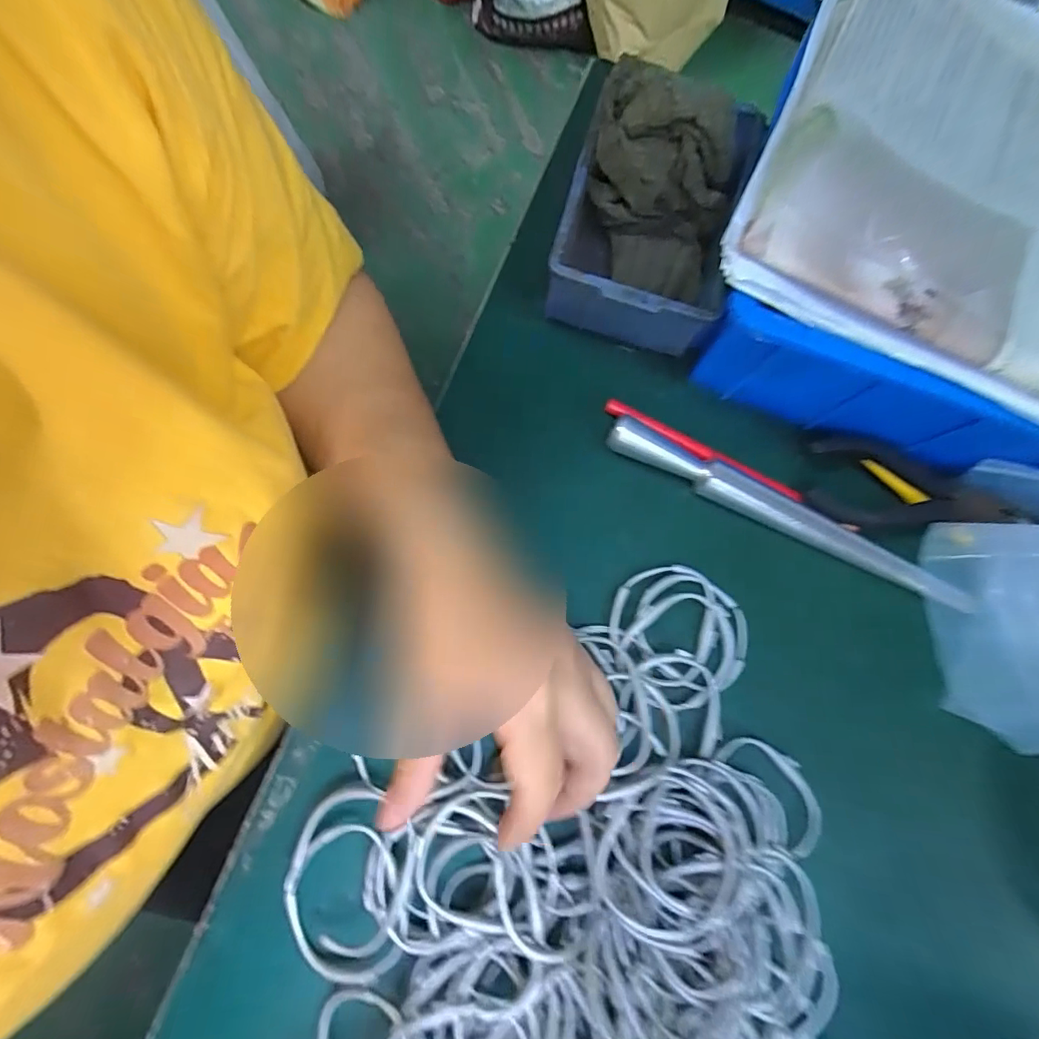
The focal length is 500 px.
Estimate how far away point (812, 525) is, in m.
0.275
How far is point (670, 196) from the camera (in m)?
0.248
